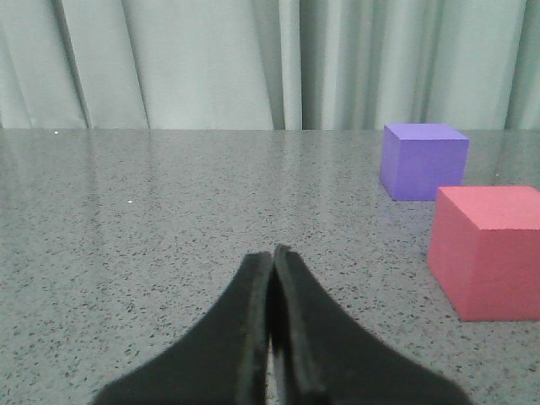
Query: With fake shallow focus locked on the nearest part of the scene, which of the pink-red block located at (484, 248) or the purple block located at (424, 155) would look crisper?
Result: the pink-red block
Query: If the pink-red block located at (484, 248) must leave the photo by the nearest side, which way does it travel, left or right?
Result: right
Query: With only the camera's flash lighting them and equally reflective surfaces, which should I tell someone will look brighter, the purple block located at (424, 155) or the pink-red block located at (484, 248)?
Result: the pink-red block
